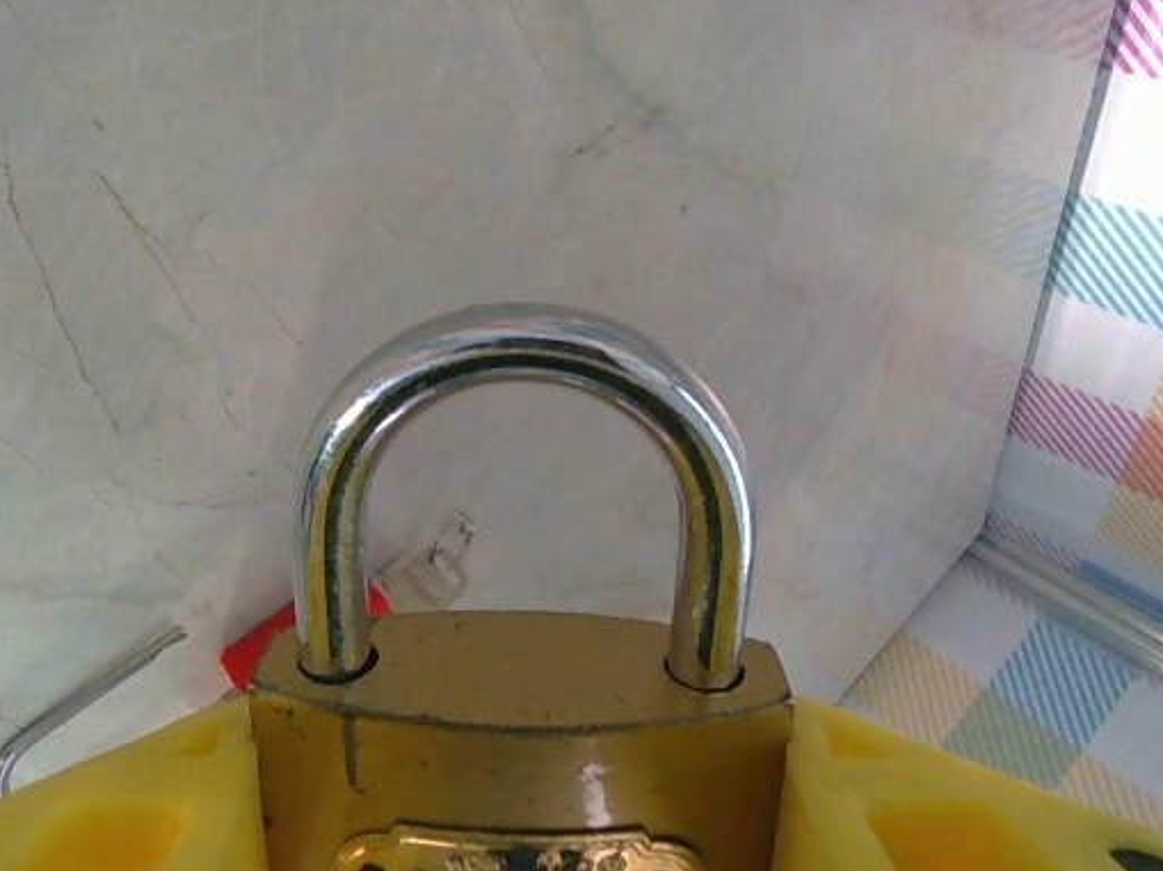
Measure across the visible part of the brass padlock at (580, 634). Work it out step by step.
Physical size ≈ 4.0 cm
Edge pixels: (298, 634), (743, 634)
Size in pixels = 743 − 298 = 445 px
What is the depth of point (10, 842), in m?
0.063
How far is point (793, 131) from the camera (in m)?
0.310
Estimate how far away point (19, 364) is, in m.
0.171
